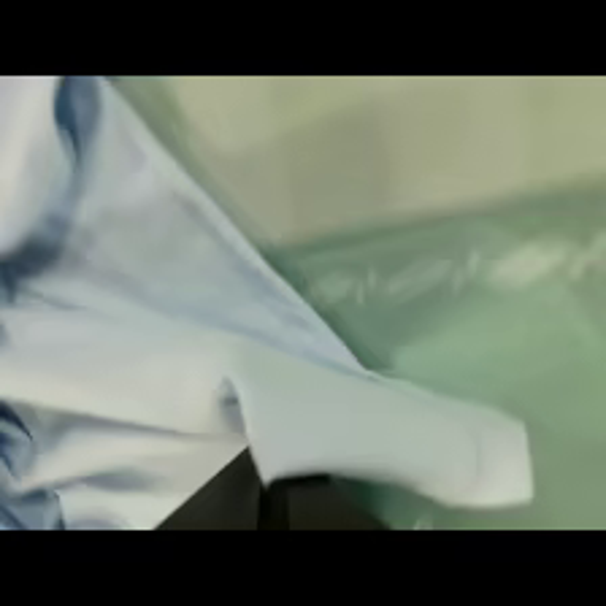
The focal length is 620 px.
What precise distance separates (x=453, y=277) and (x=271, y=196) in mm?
75

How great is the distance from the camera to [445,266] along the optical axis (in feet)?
0.693

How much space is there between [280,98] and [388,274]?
0.073 m

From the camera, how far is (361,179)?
21.5cm

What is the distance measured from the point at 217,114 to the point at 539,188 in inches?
4.67

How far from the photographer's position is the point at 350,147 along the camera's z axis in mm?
212

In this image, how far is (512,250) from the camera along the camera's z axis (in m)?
0.197

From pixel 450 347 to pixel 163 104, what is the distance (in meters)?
0.146

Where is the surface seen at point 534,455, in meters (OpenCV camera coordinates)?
(0.096, 0.042, 0.219)

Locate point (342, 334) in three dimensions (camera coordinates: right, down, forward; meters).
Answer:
(0.031, -0.001, 0.240)

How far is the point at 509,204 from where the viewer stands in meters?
0.191

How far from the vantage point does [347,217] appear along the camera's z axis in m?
0.223

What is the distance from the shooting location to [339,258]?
9.14 inches

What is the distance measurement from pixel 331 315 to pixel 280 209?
0.148 ft

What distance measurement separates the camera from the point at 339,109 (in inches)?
8.21

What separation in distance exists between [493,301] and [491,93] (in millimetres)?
65

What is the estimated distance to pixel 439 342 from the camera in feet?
0.730

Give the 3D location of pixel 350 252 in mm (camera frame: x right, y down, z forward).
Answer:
(32, -31, 229)
